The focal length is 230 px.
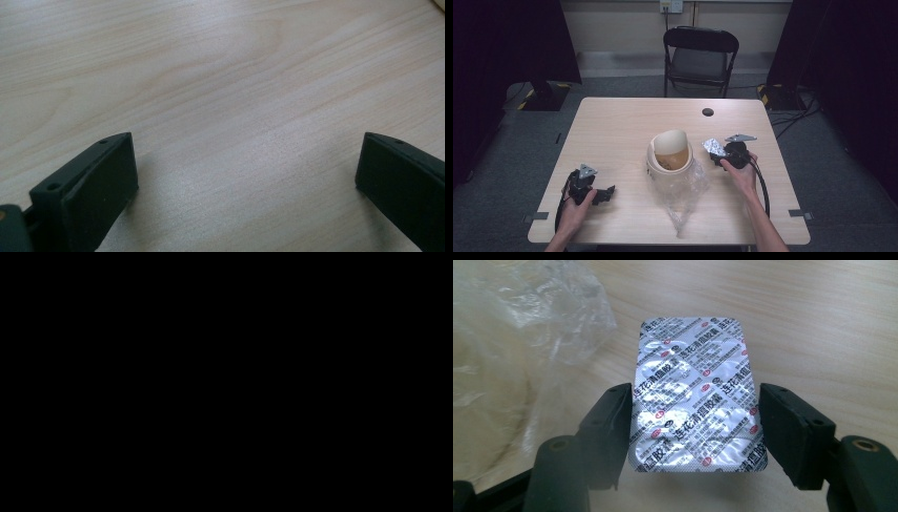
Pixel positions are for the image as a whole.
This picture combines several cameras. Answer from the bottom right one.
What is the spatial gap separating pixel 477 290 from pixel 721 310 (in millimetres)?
164

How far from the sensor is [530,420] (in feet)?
0.480

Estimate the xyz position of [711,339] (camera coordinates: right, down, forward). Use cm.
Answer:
(1.7, -2.2, 10.7)

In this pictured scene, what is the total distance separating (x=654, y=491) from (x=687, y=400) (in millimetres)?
65

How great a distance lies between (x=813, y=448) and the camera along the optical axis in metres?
0.066

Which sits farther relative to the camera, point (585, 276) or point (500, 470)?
point (585, 276)

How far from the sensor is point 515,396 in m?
0.135

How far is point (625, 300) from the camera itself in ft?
0.698

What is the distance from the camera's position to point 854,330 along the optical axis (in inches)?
6.89

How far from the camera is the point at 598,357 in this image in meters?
0.178

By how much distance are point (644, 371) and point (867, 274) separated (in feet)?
0.787

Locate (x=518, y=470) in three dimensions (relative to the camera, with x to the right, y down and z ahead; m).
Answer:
(-0.091, 0.050, 0.132)

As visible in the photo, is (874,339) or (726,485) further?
(874,339)

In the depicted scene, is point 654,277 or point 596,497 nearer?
point 596,497

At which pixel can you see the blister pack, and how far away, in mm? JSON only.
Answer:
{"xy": [698, 398], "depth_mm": 91}

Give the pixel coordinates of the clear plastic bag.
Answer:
(516, 339)

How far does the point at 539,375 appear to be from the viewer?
14.6 centimetres

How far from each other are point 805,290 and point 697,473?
0.186m

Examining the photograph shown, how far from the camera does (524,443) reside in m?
0.140
